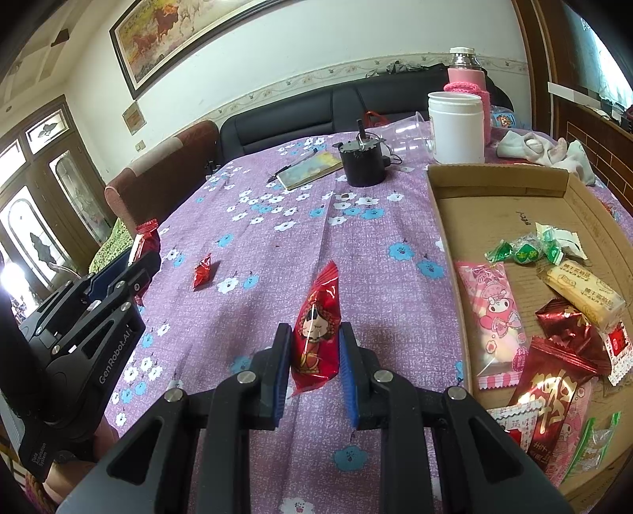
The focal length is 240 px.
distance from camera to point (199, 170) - 142.2cm.
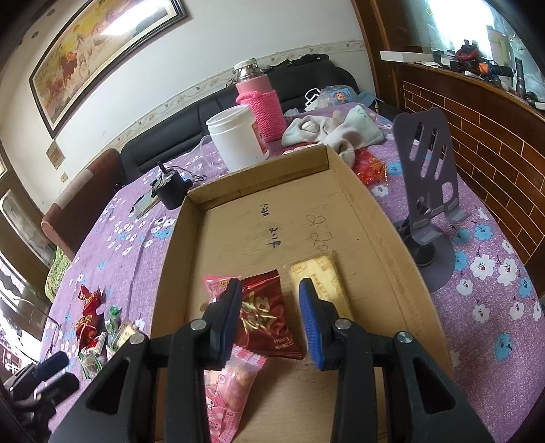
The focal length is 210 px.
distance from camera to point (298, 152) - 24.9cm.
